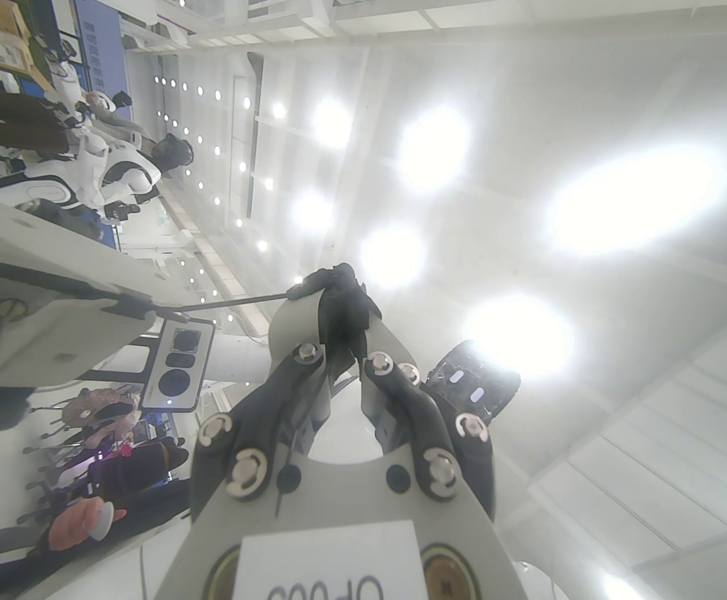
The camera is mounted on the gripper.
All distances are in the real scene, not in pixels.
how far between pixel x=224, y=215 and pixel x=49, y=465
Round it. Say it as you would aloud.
eighteen feet

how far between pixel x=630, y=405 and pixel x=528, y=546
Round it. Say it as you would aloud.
ten feet

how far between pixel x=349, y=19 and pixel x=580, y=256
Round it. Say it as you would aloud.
seventeen feet

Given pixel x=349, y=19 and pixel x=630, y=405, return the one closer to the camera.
pixel x=630, y=405

